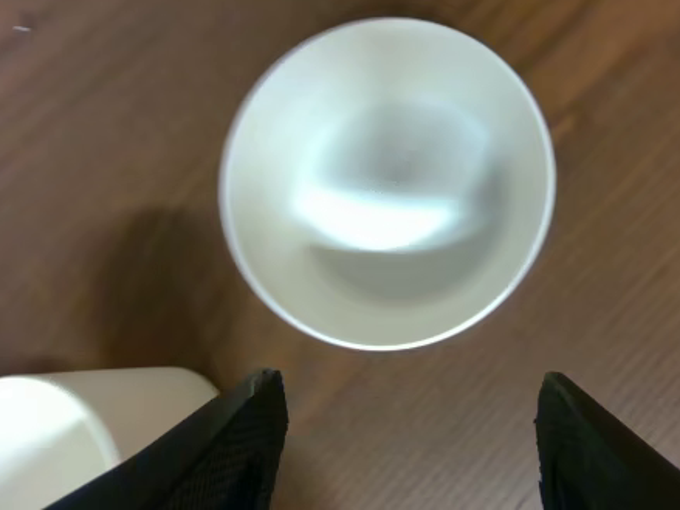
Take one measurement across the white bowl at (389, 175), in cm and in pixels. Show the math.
True size ≈ 12.8 cm
Edge pixels: (220, 184), (555, 184)
Size in pixels = 555 − 220 = 335 px
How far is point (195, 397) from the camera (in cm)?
20.4
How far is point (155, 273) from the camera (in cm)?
23.8
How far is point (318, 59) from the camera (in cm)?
21.0
